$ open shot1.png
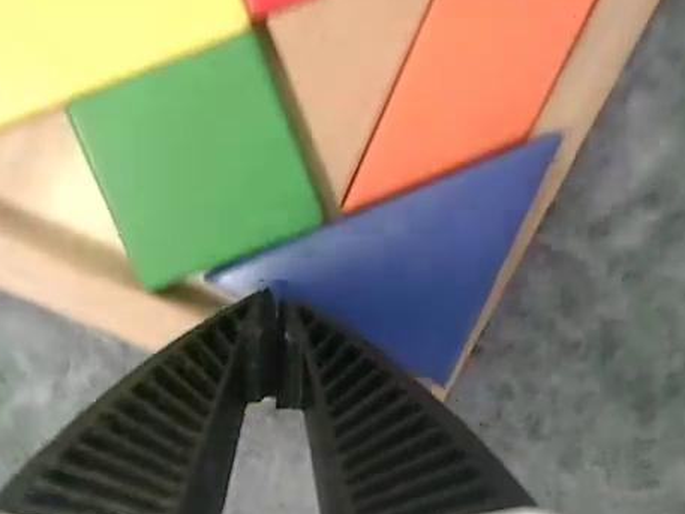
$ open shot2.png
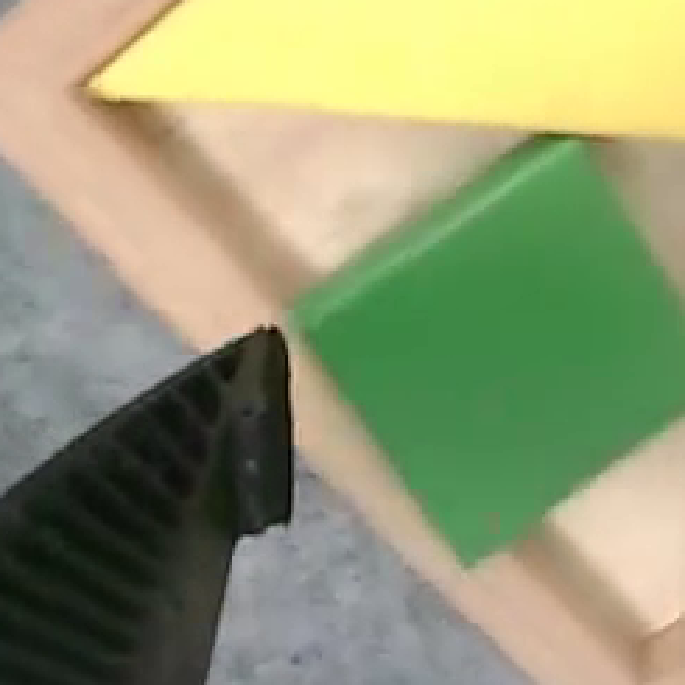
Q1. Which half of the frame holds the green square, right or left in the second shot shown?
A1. Right.

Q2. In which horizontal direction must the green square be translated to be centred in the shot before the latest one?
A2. Right.

